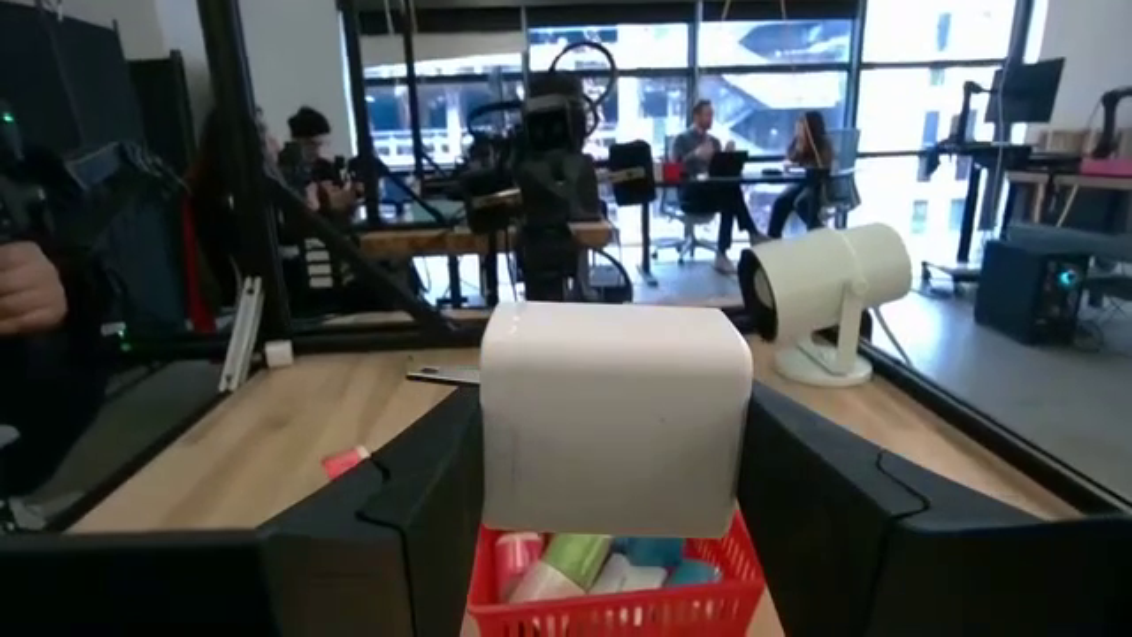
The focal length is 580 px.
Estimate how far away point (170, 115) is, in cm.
318.9
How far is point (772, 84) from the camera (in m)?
4.203
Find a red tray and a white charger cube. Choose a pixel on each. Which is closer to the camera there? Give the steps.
Red tray: pixel (710, 609), depth: about 27.9 cm
White charger cube: pixel (614, 381), depth: about 9.3 cm
Compare the depths: 9.3 < 27.9
Answer: white charger cube
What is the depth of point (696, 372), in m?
0.093
